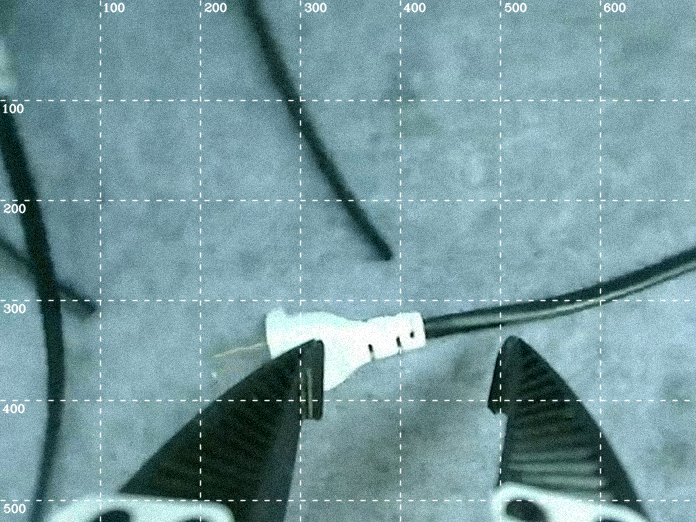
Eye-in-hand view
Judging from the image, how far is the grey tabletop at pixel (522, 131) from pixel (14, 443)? Approx. 6.3 in
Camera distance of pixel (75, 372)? Approx. 5.3 in
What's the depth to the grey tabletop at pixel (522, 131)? Approx. 4.6 in
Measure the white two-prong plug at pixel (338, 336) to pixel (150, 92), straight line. Approx. 3.0 in
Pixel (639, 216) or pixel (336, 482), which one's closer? Pixel (639, 216)
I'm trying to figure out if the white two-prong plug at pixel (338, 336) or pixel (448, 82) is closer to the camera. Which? Pixel (448, 82)
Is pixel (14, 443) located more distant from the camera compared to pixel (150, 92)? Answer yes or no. Yes
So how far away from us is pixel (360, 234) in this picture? Approx. 4.9 in
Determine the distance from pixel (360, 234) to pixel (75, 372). Approx. 3.4 in
